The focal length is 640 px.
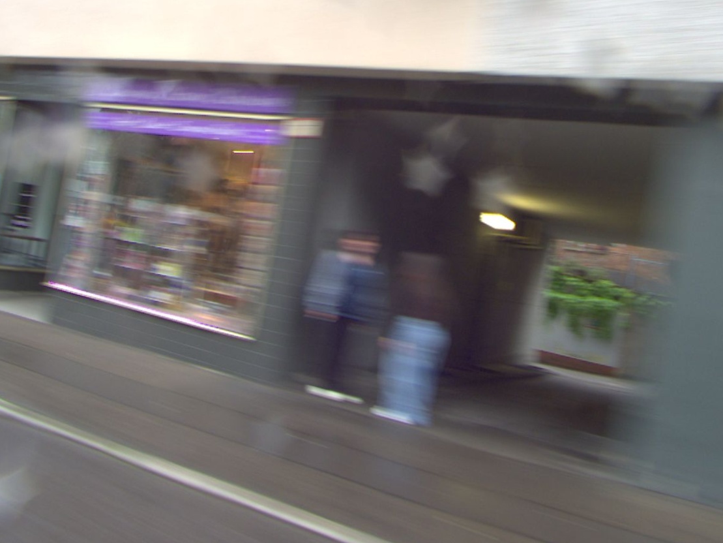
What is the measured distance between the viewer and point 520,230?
1481 cm

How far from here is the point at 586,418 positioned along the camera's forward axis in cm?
970

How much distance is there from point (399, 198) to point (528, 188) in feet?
9.47

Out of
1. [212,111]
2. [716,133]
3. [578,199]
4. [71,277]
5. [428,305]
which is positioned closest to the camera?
[716,133]

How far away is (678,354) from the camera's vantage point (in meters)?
5.09

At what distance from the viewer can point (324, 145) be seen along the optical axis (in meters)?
7.02

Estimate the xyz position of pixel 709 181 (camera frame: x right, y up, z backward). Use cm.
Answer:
(279, 69, -509)

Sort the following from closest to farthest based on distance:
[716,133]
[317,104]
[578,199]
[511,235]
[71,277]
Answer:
[716,133], [317,104], [71,277], [578,199], [511,235]

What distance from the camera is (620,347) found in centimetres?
2090

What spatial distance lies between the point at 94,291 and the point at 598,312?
17.0 m

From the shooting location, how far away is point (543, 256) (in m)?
17.3

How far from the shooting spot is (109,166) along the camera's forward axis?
8616 mm

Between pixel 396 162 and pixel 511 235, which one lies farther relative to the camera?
pixel 511 235

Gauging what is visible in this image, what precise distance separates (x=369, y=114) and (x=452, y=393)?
418cm

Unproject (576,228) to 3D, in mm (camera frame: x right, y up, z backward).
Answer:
(4858, 933, -14421)

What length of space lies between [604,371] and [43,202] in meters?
17.2

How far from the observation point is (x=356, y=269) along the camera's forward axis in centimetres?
686

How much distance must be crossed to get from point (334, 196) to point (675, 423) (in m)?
4.14

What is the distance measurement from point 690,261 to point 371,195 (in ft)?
13.2

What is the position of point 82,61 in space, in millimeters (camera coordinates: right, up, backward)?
(-3528, 2566, -8185)

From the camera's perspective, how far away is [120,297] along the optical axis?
848 centimetres

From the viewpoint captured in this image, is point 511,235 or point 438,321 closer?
point 438,321

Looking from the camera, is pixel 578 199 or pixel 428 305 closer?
pixel 428 305
